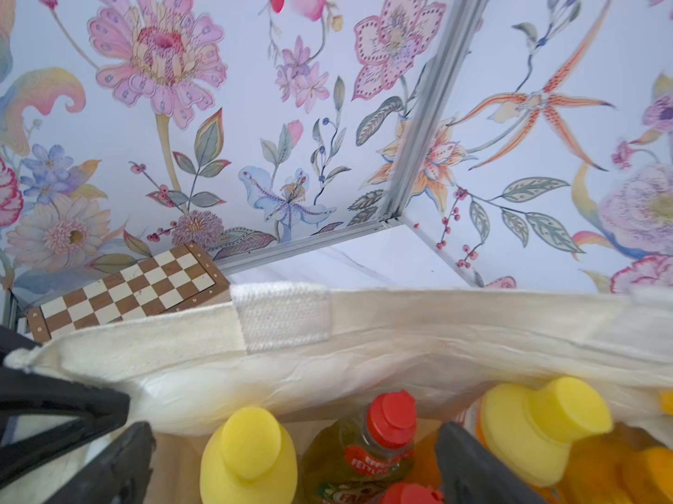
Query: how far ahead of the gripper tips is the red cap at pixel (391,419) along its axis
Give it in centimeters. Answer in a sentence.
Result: Depth-wise, along the approach, the red cap at pixel (391,419) lies in front of the fingers by 6.9 centimeters.
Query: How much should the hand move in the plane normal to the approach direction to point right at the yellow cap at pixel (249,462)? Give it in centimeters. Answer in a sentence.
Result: In gripper coordinates, pointing the fingers straight at the yellow cap at pixel (249,462) calls for a shift of 1.9 centimeters to the left and 4.1 centimeters down.
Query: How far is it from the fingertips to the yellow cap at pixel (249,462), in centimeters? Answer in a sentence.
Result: The Euclidean distance from the gripper fingertips to the yellow cap at pixel (249,462) is 5.0 centimeters.
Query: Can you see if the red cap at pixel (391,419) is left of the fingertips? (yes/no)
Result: no
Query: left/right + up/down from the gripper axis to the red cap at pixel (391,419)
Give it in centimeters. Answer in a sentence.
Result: The alignment correction needed for the red cap at pixel (391,419) in the end effector's frame is 5.9 centimeters to the right and 7.6 centimeters down.
